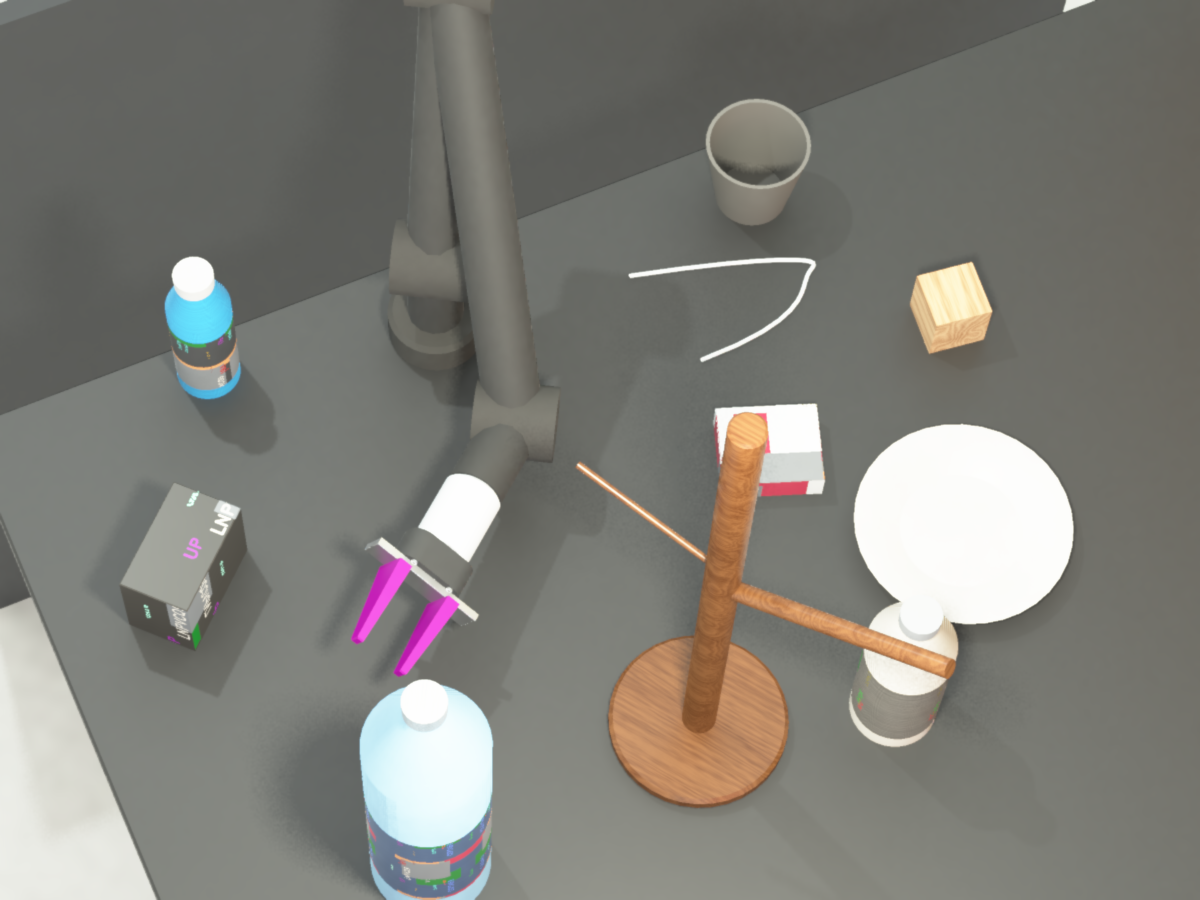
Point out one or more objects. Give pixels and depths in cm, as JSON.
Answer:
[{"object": "cube", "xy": [950, 307], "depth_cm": 246.8}, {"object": "bottle", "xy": [428, 794], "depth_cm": 206.8}]

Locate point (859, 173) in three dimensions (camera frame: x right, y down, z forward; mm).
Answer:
(212, -226, 2574)

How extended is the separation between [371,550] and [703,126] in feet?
3.120

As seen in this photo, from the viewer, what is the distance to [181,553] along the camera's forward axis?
232.1cm

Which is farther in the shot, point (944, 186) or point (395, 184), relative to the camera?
point (395, 184)

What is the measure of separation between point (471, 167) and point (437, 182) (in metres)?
0.051

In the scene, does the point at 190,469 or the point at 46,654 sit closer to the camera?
the point at 190,469

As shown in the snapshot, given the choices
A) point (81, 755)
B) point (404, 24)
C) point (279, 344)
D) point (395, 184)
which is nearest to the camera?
point (279, 344)

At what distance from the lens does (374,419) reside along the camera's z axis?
2.460 meters

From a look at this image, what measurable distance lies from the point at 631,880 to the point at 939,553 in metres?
0.355

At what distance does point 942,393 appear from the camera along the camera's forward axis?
2487mm

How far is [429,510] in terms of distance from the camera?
232.6cm

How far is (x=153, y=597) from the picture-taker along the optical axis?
2.305 meters

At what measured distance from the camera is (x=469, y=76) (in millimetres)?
2264

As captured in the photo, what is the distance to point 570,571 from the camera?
2408 mm

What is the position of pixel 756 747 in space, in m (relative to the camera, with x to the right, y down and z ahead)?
(0.116, 0.220, 2.335)

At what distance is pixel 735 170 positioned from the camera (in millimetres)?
2566

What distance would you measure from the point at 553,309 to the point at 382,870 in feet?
1.661
